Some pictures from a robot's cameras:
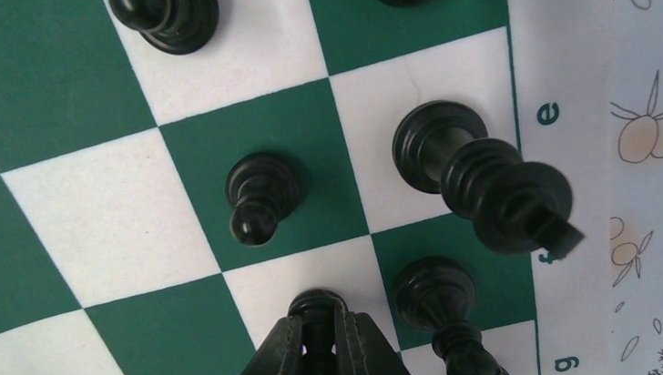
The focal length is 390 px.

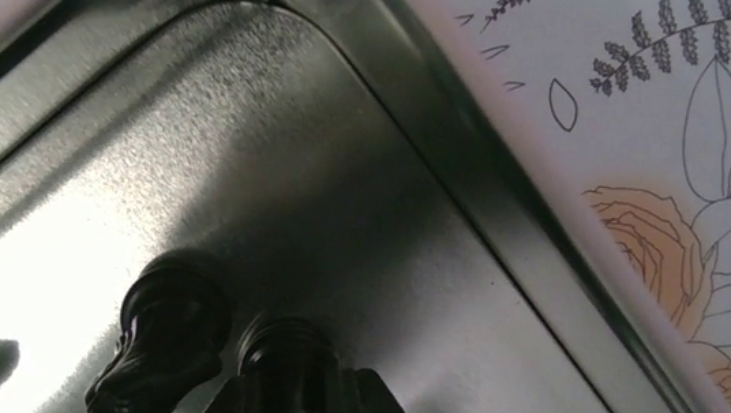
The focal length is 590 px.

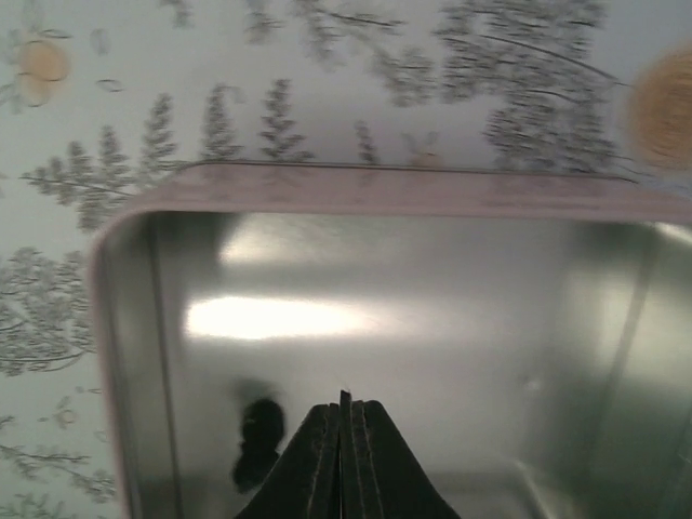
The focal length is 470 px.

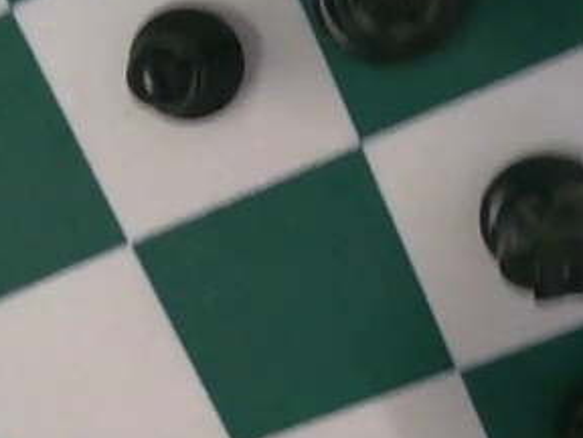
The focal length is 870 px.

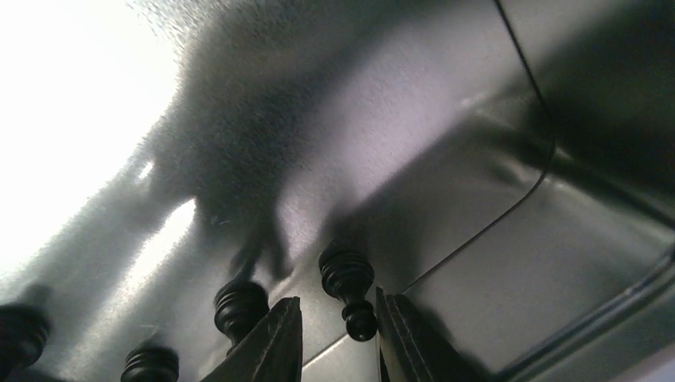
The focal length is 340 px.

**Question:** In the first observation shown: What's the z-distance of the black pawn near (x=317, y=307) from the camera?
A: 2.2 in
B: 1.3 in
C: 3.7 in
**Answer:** C

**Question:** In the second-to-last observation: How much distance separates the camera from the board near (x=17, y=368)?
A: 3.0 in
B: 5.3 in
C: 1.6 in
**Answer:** B

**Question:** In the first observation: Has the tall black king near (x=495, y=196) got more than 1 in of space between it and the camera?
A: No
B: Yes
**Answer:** B

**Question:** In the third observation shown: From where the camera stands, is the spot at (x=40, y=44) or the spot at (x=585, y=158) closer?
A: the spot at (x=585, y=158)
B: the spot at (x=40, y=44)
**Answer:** B

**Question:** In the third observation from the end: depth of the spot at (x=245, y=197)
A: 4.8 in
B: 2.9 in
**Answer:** A

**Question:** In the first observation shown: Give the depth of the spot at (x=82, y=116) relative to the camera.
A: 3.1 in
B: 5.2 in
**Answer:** A

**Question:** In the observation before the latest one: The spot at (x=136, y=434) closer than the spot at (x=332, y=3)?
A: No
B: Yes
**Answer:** A

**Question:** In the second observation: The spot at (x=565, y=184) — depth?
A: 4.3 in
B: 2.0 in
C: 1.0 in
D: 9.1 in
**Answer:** A

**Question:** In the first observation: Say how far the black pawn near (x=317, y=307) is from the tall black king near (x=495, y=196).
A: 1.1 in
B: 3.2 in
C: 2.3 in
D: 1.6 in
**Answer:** C

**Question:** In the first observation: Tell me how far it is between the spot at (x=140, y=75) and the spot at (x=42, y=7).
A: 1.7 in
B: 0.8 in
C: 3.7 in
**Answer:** B

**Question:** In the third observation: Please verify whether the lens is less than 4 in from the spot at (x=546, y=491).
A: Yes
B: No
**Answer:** B

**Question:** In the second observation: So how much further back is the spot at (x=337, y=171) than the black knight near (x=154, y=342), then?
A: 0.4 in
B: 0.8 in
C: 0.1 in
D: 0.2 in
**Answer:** B

